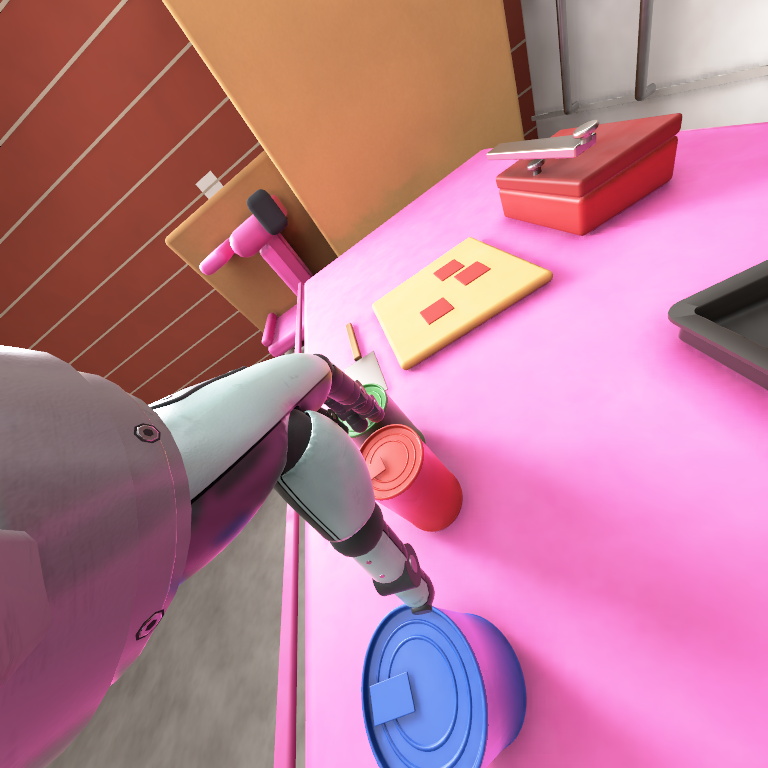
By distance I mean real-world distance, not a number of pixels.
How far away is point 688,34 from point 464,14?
0.684m

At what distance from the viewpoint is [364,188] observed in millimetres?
1108

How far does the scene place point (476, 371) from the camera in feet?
1.211

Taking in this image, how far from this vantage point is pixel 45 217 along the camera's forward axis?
1.647 meters

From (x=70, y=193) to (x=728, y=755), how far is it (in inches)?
111.51

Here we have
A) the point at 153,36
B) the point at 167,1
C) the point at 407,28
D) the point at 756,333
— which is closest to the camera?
the point at 756,333

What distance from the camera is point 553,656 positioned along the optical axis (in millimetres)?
185

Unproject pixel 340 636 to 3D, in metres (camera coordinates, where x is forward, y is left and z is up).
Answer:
(0.258, 0.041, -0.240)

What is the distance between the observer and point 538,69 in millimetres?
1313

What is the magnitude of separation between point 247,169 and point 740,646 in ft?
5.882

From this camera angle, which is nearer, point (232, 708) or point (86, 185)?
point (232, 708)

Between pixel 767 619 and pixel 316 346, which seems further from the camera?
pixel 316 346

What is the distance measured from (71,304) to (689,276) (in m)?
3.089

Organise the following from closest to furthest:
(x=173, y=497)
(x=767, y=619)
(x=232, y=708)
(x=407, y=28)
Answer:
(x=173, y=497) < (x=767, y=619) < (x=407, y=28) < (x=232, y=708)

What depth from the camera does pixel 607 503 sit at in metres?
0.218

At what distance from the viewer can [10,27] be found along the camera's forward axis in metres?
1.245

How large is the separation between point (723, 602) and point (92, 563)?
11.60 inches

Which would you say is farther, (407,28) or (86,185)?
(86,185)

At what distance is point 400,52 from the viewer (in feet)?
2.963

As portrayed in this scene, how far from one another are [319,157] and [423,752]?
1.380 metres

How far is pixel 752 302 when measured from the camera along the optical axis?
24.3 cm

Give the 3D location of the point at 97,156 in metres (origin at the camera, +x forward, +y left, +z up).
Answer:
(1.544, 1.629, 1.293)

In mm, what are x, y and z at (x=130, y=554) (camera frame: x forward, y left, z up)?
(36, 34, -23)
